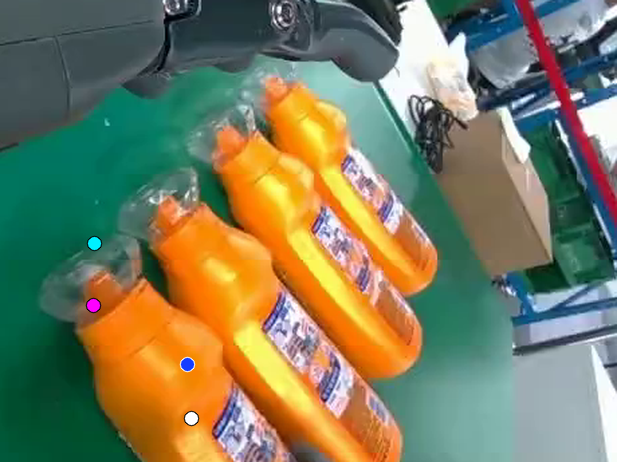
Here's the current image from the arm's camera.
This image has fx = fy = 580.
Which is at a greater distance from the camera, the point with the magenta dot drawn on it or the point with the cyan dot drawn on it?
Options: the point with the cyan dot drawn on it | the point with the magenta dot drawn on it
the point with the cyan dot drawn on it
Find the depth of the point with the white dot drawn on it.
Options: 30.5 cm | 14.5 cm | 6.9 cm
30.5 cm
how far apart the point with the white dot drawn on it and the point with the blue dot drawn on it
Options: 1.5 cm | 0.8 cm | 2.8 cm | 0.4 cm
2.8 cm
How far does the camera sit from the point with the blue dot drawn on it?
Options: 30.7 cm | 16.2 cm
30.7 cm
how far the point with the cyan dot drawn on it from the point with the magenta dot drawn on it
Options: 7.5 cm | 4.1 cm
7.5 cm
